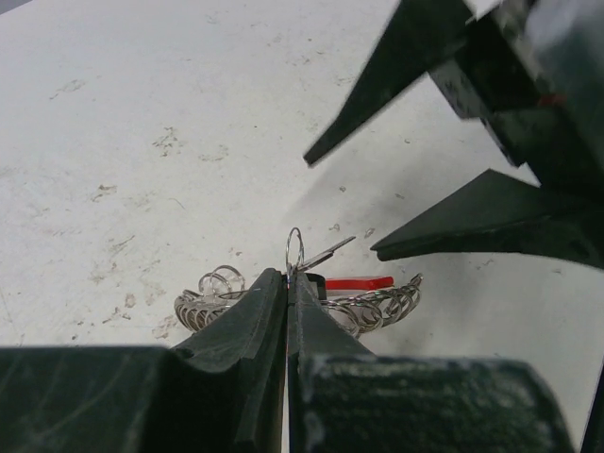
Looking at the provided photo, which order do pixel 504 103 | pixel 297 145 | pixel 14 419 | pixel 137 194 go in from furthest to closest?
pixel 297 145, pixel 137 194, pixel 504 103, pixel 14 419

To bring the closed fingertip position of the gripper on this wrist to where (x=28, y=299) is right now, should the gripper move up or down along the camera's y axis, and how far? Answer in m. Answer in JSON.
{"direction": "down", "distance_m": 0.029}

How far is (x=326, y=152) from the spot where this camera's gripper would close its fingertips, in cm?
8.5

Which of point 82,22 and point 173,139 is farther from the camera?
point 82,22

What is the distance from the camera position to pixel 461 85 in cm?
17.8

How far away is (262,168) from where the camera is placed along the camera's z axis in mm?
331

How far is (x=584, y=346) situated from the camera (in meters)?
0.236

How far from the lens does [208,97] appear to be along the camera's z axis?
39.0 centimetres

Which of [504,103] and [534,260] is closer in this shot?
[504,103]

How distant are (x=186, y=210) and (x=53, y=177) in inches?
4.85

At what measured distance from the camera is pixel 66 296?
26.6 cm

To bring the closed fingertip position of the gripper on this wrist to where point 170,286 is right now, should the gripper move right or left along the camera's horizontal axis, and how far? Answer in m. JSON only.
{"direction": "left", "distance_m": 0.081}

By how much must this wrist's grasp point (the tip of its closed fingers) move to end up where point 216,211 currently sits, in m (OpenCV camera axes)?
(-0.058, -0.030, 0.156)

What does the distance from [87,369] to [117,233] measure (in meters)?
0.288

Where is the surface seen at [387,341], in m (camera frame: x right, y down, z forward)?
(0.051, 0.068, 0.242)

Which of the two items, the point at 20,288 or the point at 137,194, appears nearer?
the point at 20,288

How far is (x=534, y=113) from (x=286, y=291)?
0.339ft

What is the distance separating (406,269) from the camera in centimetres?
27.1

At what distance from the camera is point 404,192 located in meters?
0.311

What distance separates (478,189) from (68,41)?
47.5 centimetres

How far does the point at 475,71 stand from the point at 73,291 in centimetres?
26.6

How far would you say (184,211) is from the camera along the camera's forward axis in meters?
0.306

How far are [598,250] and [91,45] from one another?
0.510 m

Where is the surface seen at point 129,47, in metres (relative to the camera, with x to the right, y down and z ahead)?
(-0.190, -0.197, 0.450)

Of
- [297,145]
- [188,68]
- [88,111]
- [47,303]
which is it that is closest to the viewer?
[47,303]

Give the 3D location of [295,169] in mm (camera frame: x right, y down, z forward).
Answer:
(-5, -46, 329)

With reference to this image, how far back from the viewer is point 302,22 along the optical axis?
1.542ft
